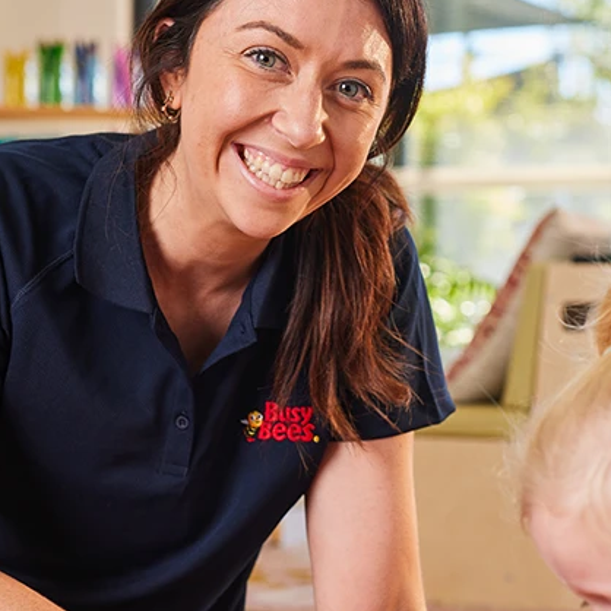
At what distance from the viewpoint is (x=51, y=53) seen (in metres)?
5.69

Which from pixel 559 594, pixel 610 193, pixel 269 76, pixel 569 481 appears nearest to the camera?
pixel 569 481

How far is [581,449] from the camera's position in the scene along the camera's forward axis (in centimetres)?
96

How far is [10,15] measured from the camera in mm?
6221

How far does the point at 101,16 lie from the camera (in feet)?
19.9

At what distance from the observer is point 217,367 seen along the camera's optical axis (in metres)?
1.38

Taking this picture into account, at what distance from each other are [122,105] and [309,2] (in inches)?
160

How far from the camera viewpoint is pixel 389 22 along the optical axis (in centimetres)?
132

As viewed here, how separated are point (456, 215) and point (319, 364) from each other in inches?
170

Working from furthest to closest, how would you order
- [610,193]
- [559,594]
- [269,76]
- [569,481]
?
[610,193], [559,594], [269,76], [569,481]

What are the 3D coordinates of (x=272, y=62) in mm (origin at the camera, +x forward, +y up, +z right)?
(1288, 192, -26)

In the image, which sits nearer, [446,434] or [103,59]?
[446,434]

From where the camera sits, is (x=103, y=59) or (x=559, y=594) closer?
(x=559, y=594)

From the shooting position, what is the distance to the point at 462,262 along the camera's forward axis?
18.6 ft

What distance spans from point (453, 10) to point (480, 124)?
414 mm

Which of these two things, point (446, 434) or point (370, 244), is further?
point (446, 434)

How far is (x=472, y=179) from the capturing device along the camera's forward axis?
561cm

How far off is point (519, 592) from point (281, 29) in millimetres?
2052

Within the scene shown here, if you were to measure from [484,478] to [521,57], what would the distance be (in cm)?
276

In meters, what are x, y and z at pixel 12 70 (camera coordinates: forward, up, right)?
(5.78, 0.83, -1.04)

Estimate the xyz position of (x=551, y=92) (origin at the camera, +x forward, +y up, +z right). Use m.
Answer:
(5.56, 0.72, 0.84)

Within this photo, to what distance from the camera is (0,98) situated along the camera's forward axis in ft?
20.6

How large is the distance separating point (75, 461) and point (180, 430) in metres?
0.09
